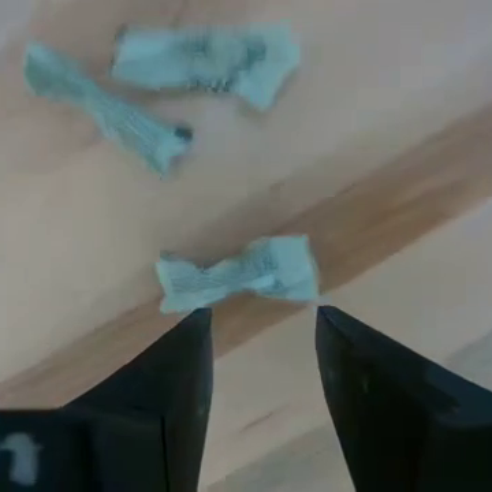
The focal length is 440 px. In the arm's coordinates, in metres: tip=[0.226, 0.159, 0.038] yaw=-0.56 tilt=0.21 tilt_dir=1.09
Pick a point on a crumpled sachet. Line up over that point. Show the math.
Crumpled sachet: pixel (239, 274)
Spot straight below the gripper: (261, 291)
Gap right in the picture ≈ -0.007 m
Gap up in the picture ≈ 0.006 m
Picture right, in the arm's axes = (cos(yaw), sin(yaw)) = (cos(-0.56), sin(-0.56)) = (0.847, -0.531)
Picture up, in the arm's axes = (-sin(yaw), cos(yaw)) = (0.531, 0.847)
Move = gap right × picture right + gap up × picture up = -0.007 × (0.847, -0.531) + 0.006 × (0.531, 0.847) = (-0.003, 0.009) m
New position = tip + move = (0.226, 0.159) + (-0.003, 0.009) = (0.223, 0.168) m
Length of the move = √((-0.003)² + 0.009²) = 0.009 m
Lined up before moving (within 0.02 m)? 0.009 < 0.02, so yes
